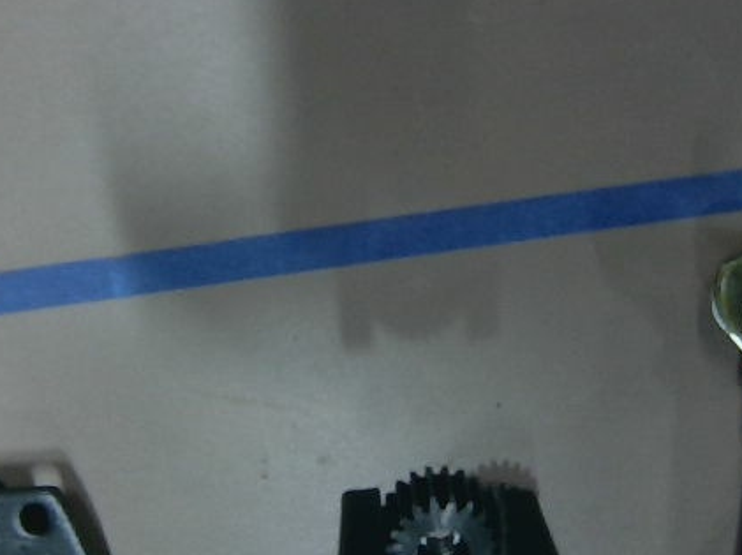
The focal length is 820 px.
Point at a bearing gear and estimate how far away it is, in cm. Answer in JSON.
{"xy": [443, 548], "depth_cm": 13.9}
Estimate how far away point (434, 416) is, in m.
0.197
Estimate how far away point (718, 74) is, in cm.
17.4
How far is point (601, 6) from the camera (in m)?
0.168
